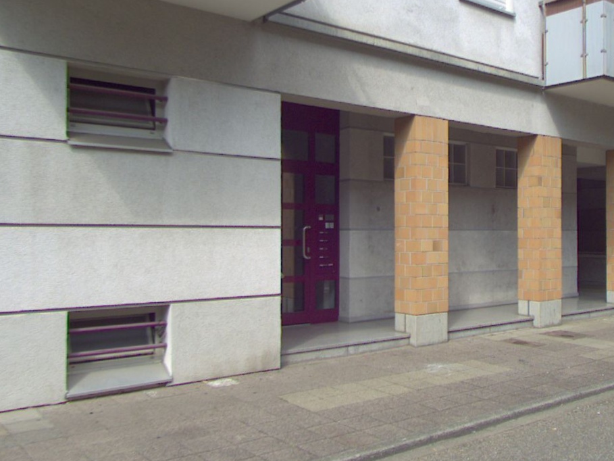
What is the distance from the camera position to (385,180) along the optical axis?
9722 millimetres

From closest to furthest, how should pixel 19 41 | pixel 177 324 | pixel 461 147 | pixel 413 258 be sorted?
pixel 19 41
pixel 177 324
pixel 413 258
pixel 461 147

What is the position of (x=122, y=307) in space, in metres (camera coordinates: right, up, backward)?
(-1.63, -0.66, -6.16)

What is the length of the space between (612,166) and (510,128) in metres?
3.17

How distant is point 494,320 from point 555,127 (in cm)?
304

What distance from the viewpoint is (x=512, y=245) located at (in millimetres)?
11398

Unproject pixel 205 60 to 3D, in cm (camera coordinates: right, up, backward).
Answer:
(-98, 160, -664)

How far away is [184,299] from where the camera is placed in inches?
256

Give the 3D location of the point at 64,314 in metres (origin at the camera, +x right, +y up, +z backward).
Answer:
(-2.04, -0.69, -5.89)

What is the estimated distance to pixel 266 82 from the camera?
701cm

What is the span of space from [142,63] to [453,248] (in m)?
6.04

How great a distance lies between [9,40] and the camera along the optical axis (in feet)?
18.4

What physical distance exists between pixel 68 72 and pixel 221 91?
1.41 metres

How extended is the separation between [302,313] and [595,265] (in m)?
10.6

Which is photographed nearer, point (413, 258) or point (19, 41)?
point (19, 41)

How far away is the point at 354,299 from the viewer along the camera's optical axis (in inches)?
370

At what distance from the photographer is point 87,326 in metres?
6.25

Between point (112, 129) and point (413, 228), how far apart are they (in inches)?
151

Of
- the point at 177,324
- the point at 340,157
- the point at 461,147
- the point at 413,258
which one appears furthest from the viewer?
the point at 461,147

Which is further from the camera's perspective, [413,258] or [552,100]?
[552,100]

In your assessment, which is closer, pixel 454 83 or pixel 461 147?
pixel 454 83

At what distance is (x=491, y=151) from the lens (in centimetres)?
1109

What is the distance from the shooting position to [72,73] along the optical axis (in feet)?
20.0
